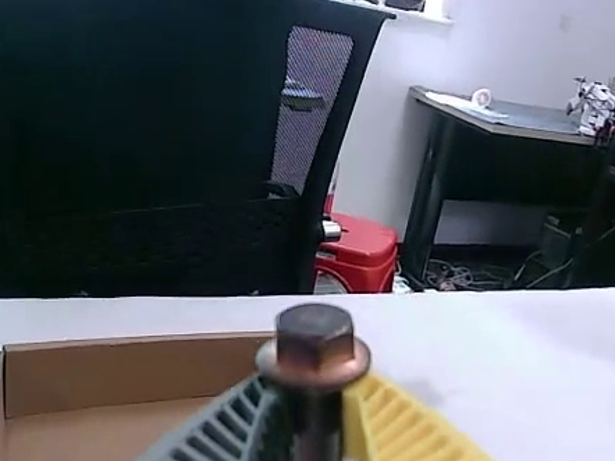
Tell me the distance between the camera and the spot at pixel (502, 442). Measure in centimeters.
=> 37.6 cm
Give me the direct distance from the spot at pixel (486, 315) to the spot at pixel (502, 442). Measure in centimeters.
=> 18.0 cm
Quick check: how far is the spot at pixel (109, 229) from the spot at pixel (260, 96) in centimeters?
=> 23.7 cm
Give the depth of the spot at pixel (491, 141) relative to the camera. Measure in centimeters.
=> 201.2 cm
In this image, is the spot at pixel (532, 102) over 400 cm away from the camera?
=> no
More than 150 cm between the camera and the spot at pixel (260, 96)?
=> no
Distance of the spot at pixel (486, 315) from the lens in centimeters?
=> 54.4 cm
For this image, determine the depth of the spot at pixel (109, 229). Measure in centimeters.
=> 75.0 cm
